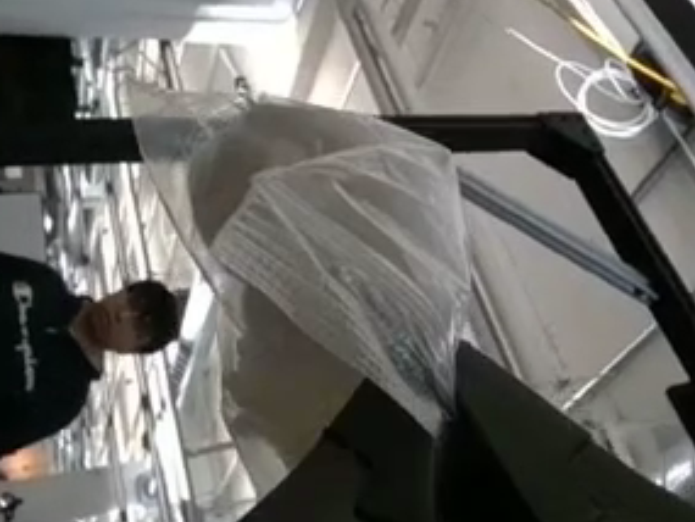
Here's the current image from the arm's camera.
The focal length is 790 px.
Question: Which would the camera see as farther away: point (x=562, y=301) or point (x=586, y=169)?
Answer: That would be point (x=562, y=301).

Question: Is point (x=588, y=330) in excess of 1.3 metres from the lens? (Y/N)
Answer: Y

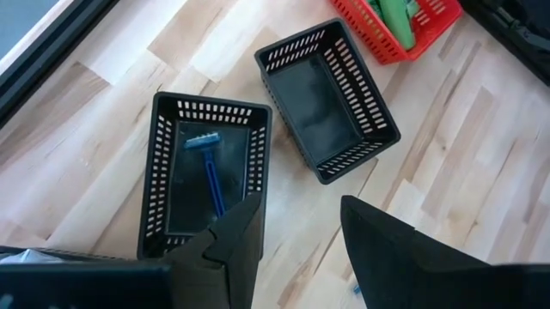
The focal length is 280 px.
Question: Which would the camera see as farther away: the black slotted plastic basket seen at (x=187, y=197) or point (x=312, y=60)?
Answer: That would be point (x=312, y=60).

Question: Is point (x=125, y=237) in excess of 0.6 metres from the lens? (Y/N)
Answer: N

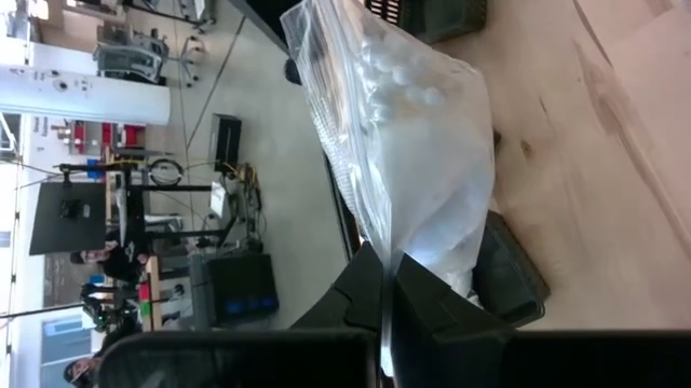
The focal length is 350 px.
Question: Which would the camera see as farther away: point (x=36, y=234) or point (x=123, y=295)?
Answer: That would be point (x=123, y=295).

Question: Is point (x=36, y=144) in excess of 2 metres from the lens? (Y/N)
Answer: Y

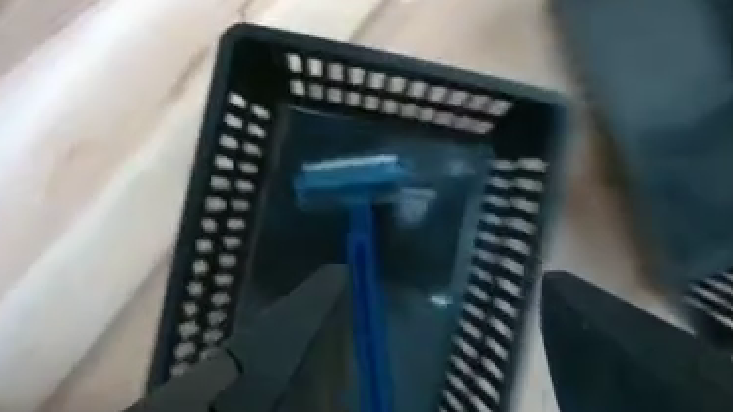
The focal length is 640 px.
Question: Is point (x=38, y=239) in excess of 0.5 metres from the lens? (Y/N)
Answer: N

